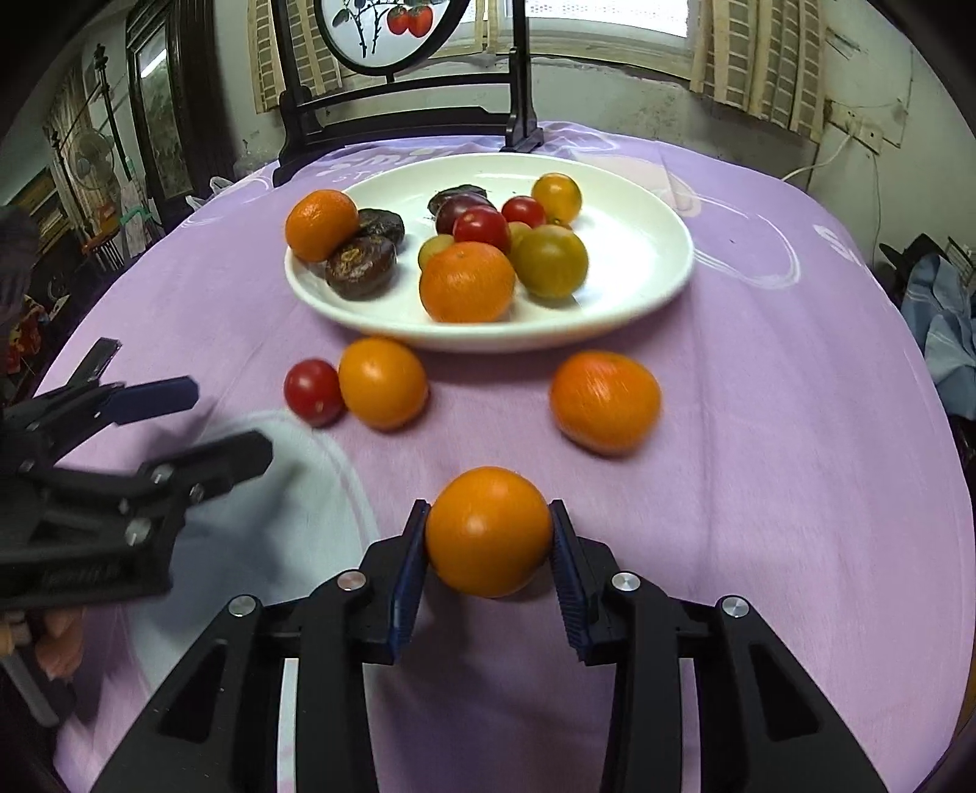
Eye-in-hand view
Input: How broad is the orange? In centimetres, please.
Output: 3.5 centimeters
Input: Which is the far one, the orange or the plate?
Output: the plate
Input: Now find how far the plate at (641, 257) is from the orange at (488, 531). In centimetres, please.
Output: 19.5 centimeters
